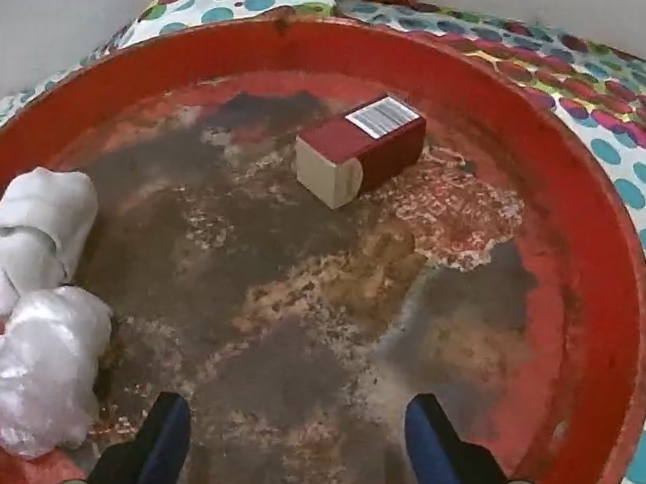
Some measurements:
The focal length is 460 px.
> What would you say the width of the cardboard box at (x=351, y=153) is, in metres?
0.038
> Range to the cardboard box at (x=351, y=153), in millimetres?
196
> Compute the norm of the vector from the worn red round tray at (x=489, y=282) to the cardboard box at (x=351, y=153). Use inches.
3.3
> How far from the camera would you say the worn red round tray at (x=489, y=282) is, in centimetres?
19.0
